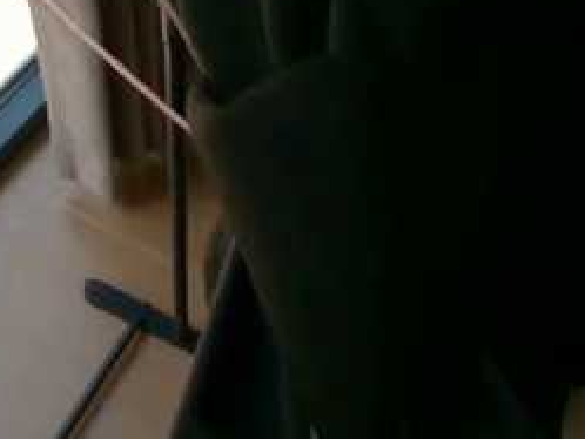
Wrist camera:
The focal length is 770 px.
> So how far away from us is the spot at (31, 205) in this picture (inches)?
roughly 58.0 inches
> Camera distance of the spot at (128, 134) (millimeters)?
roughly 1497 millimeters
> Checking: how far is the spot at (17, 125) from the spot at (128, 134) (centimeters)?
roughly 24.1 centimeters
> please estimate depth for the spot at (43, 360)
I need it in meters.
roughly 1.305 meters
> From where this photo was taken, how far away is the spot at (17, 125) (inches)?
roughly 60.5 inches
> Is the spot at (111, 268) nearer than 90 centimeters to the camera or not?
no
